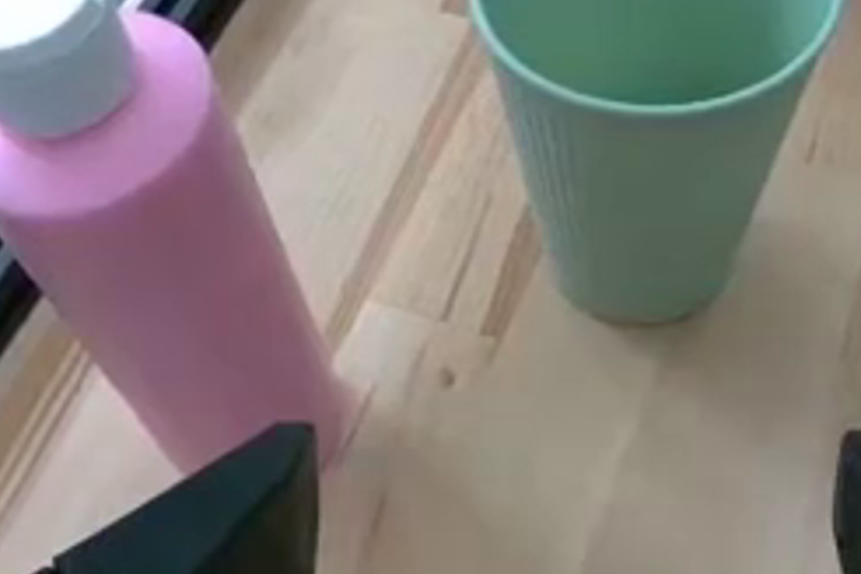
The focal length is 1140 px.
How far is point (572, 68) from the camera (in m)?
0.308
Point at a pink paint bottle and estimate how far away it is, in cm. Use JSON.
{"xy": [103, 173], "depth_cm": 20.0}
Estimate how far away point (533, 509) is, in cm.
30.0
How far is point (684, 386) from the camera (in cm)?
31.6
